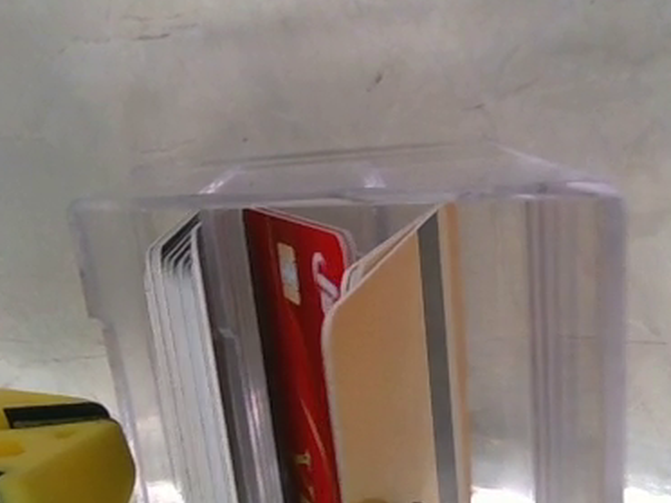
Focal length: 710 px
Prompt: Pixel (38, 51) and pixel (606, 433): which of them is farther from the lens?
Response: pixel (38, 51)

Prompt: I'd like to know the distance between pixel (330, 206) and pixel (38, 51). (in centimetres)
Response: 8.7 cm

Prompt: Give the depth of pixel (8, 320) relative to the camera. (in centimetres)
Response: 21.0 cm

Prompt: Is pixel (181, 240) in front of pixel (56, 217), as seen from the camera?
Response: yes

